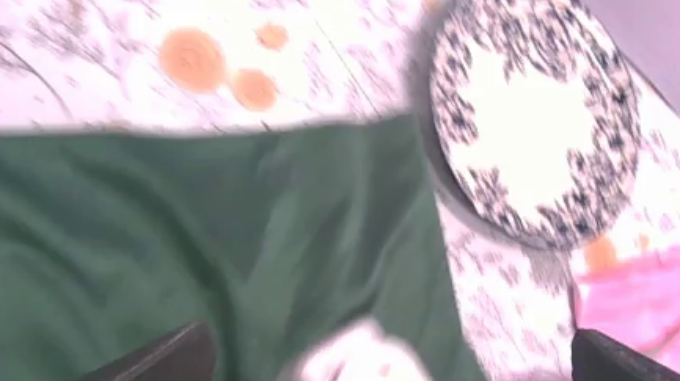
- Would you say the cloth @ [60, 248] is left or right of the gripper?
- left
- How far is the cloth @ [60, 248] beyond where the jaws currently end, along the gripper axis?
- about 13.3 cm
